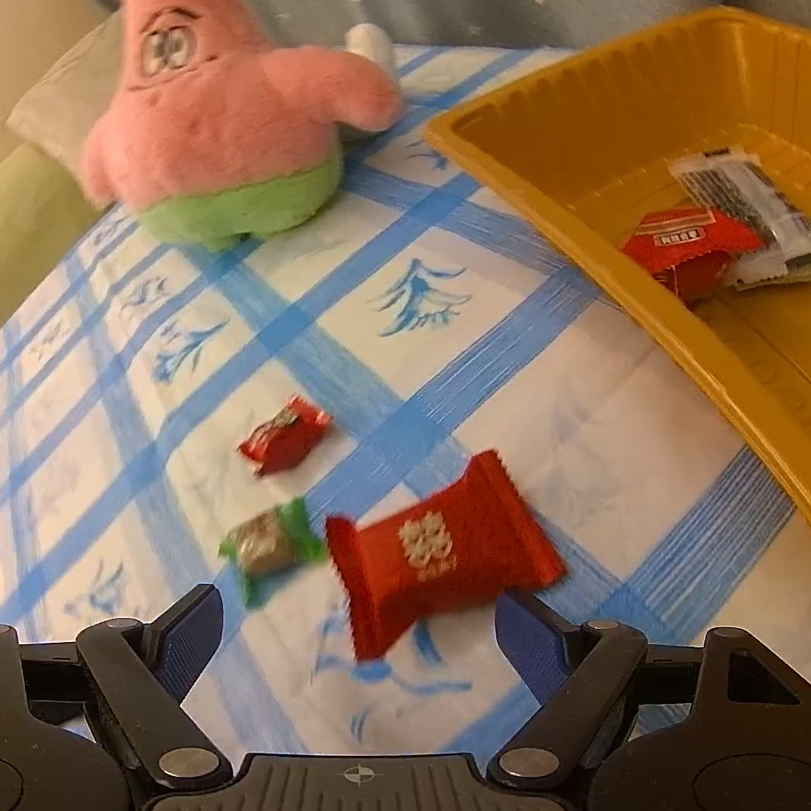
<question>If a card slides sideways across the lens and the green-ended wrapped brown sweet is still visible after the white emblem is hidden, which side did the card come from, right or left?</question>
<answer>right</answer>
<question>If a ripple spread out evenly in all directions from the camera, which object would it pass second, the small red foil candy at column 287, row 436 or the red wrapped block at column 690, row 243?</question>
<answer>the small red foil candy</answer>
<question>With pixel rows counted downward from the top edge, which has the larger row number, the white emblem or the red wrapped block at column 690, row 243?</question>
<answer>the white emblem</answer>
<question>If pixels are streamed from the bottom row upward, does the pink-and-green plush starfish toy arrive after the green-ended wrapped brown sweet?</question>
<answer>yes</answer>
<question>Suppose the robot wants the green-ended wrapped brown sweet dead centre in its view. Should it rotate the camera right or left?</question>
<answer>left</answer>
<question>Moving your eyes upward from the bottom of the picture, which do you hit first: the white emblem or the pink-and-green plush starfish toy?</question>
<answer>the white emblem</answer>
